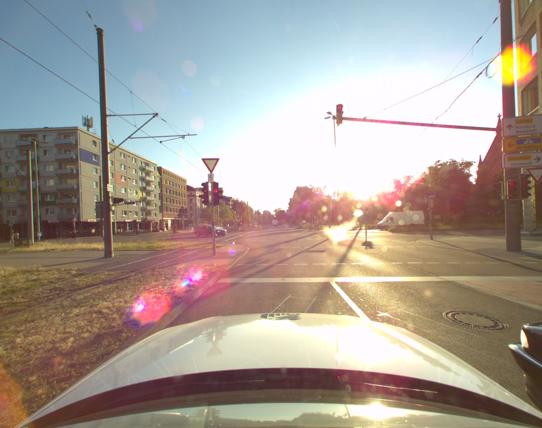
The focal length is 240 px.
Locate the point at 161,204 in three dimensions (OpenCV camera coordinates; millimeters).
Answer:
(-34987, -2903, 78914)

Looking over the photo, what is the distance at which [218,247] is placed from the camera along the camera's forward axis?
15.7 m

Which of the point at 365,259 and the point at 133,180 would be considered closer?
the point at 365,259

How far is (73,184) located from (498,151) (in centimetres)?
5955

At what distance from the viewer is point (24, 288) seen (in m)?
6.53

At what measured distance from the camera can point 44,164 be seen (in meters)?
47.7

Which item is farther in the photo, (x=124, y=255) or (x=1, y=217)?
(x=1, y=217)

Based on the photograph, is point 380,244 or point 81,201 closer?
point 380,244

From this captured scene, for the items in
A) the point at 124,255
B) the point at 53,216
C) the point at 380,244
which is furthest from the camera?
the point at 53,216

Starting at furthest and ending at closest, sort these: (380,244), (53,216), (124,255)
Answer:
(53,216), (380,244), (124,255)

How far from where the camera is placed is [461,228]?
28206mm

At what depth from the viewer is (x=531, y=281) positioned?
5.76 metres

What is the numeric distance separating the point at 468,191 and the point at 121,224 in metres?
82.5

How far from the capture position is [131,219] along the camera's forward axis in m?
62.8

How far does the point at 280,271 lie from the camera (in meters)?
7.54

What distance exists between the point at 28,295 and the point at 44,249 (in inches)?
557

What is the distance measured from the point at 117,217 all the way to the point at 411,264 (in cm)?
6371

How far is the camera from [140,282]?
651cm

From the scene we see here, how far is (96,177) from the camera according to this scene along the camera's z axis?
51.8m

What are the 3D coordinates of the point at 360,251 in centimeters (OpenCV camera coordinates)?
(457, 190, 1216)

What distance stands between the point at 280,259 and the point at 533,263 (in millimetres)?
8907

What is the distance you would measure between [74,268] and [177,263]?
379 cm

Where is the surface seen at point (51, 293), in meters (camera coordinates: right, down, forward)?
(-5.28, 1.89, 5.92)
